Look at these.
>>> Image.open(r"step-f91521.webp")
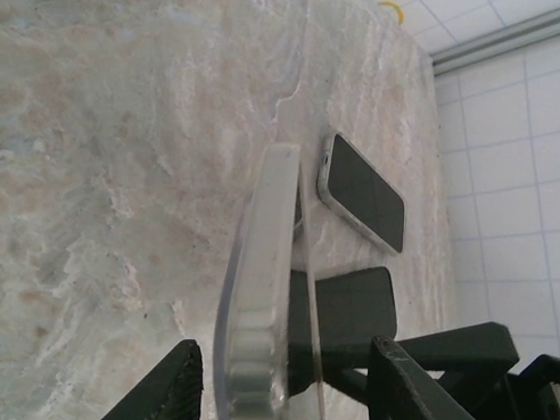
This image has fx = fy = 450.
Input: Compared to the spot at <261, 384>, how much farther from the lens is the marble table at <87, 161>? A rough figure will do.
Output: Roughly 16 cm
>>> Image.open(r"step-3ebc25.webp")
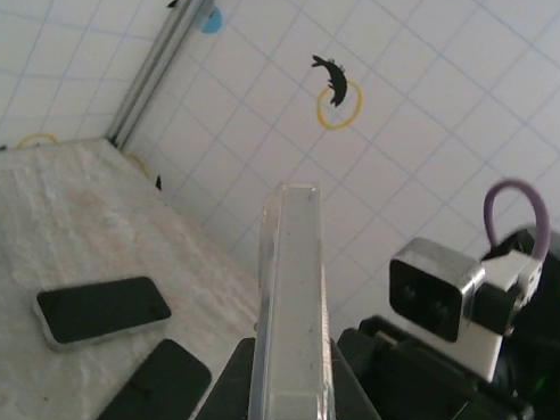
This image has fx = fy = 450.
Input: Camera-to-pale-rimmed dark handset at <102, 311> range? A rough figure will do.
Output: Roughly 49 cm
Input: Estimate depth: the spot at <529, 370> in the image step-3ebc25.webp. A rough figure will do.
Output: Roughly 29 cm
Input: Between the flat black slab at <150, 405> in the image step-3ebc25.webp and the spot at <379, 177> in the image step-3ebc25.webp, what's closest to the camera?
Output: The flat black slab at <150, 405> in the image step-3ebc25.webp
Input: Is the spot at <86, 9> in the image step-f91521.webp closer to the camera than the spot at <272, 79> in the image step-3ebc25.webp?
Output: Yes
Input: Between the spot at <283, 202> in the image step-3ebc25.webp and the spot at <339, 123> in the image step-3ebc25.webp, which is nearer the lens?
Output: The spot at <283, 202> in the image step-3ebc25.webp
